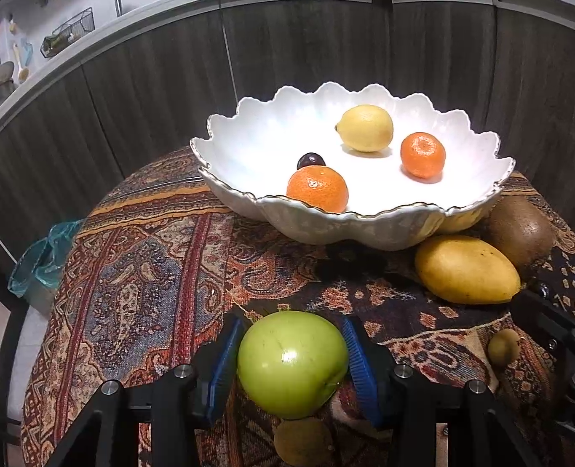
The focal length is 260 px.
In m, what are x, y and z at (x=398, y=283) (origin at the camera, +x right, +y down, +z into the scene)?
(0.073, 0.032, 0.158)

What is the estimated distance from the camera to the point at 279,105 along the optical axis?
0.304 meters

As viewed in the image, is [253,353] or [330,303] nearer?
[253,353]

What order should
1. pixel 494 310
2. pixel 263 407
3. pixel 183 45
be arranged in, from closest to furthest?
pixel 263 407 → pixel 494 310 → pixel 183 45

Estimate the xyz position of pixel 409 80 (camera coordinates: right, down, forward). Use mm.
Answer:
(316, -412, 544)

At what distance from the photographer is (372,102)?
302 millimetres

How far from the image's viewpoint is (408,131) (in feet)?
0.916

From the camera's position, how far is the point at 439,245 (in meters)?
0.136

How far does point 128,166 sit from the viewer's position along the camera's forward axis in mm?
674

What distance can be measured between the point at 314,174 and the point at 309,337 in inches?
4.84

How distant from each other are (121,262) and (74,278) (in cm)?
6.5

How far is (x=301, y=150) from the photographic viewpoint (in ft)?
0.959

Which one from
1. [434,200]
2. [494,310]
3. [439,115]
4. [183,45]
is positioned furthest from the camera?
[183,45]

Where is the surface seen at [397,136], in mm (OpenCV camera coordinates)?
(134, -123, 285)

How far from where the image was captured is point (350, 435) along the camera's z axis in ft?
0.306

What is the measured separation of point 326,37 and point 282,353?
0.740m

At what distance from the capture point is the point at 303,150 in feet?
0.958

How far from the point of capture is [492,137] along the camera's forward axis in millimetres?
180

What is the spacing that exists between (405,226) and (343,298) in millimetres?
62

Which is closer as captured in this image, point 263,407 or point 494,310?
point 263,407

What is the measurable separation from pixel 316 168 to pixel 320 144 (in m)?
0.127

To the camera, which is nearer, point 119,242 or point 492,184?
point 492,184

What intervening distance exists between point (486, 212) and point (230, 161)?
0.214 metres
